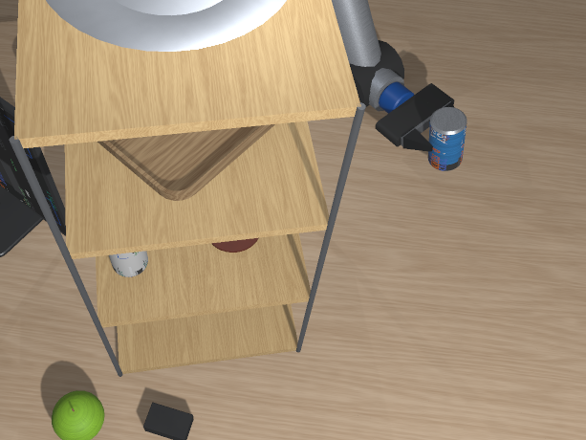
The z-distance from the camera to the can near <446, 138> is 128 cm.
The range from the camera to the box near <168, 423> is 110 cm.
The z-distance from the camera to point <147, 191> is 82 cm.
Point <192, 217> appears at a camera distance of 81 cm.
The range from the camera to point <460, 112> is 129 cm.
